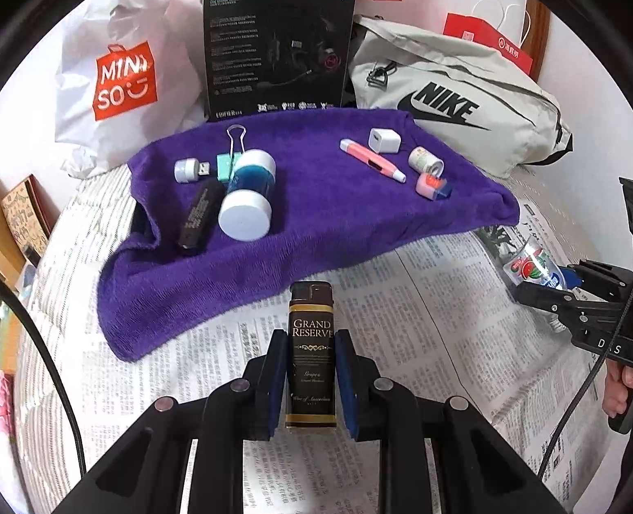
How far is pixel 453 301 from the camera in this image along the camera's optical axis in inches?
6.39

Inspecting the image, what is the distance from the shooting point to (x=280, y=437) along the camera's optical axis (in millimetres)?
100

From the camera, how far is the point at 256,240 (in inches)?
5.26

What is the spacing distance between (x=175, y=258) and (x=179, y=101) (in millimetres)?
243

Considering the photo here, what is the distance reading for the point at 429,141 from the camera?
270 millimetres

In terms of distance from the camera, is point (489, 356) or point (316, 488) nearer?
point (316, 488)

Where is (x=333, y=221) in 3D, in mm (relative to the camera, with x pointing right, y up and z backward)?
(10, 21, -147)

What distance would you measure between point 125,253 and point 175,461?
12.2 centimetres

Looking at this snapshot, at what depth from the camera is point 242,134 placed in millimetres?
248

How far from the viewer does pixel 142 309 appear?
112 millimetres

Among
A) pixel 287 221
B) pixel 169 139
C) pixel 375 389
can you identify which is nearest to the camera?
pixel 375 389

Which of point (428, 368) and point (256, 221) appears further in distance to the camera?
point (256, 221)

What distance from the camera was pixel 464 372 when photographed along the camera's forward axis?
0.13m

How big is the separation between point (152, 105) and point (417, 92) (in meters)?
0.36

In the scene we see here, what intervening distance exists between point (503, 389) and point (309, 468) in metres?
0.13

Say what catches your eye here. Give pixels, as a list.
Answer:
- white miniso bag [122, 76]

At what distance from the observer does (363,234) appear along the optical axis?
0.501 ft

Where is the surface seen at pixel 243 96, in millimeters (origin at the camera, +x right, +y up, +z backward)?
(-105, 239, -305)
